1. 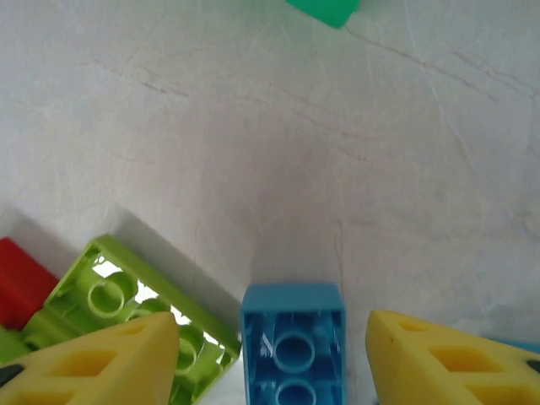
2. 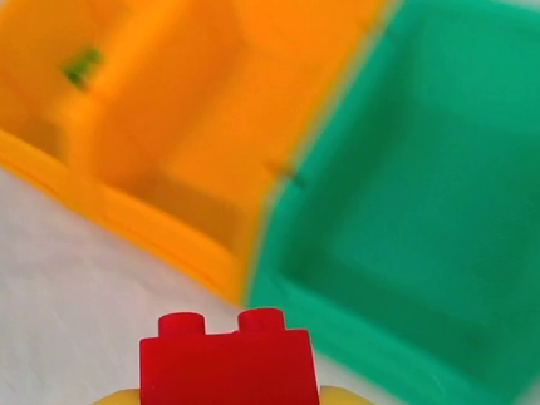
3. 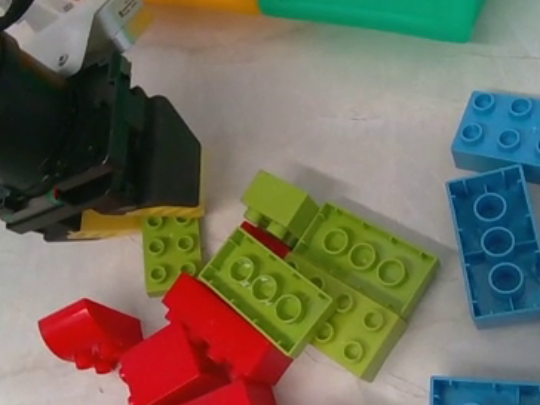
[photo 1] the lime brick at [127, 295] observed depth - 11.3 centimetres
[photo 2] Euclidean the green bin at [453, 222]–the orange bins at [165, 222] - 15.6 centimetres
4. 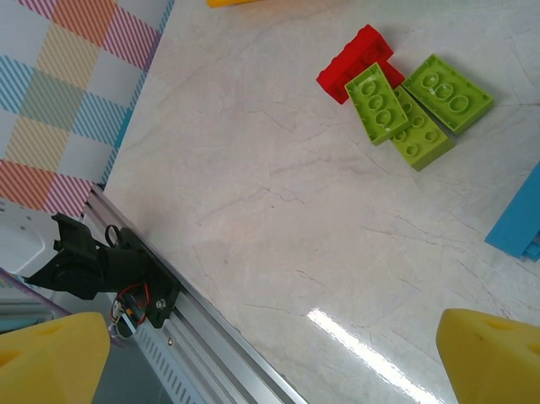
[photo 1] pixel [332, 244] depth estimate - 11.9 centimetres
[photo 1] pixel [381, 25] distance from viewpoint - 10.8 centimetres
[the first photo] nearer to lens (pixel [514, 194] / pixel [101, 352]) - pixel [101, 352]
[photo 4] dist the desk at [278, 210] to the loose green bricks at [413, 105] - 16.1 centimetres
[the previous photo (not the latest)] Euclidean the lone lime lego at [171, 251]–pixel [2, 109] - 11.9 centimetres
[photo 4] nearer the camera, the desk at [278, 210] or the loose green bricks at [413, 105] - the loose green bricks
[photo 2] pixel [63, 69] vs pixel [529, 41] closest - pixel [529, 41]
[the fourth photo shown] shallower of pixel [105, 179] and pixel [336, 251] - pixel [336, 251]
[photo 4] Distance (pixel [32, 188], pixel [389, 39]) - 66.9 centimetres
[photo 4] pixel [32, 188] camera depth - 63.7 centimetres
